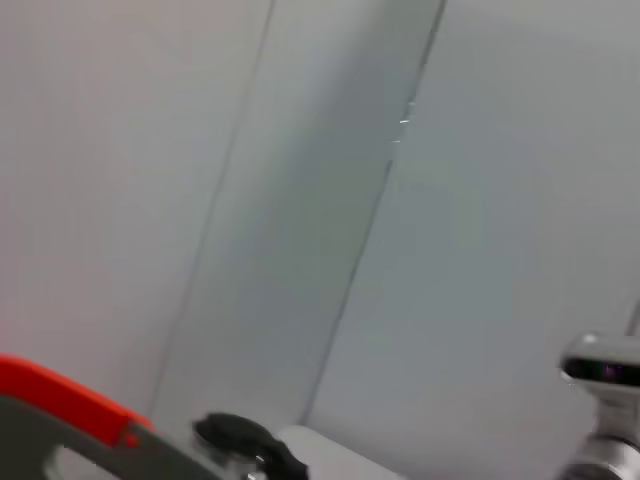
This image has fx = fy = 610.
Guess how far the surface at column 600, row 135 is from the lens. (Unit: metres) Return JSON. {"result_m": 0.825}
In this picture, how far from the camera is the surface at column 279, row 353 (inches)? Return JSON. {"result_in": 32.8}
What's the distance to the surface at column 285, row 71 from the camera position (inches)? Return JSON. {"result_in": 24.9}
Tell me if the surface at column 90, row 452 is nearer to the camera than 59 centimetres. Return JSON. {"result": true}
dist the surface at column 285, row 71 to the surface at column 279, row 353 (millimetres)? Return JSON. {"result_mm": 385}
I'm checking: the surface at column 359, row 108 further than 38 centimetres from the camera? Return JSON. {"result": true}
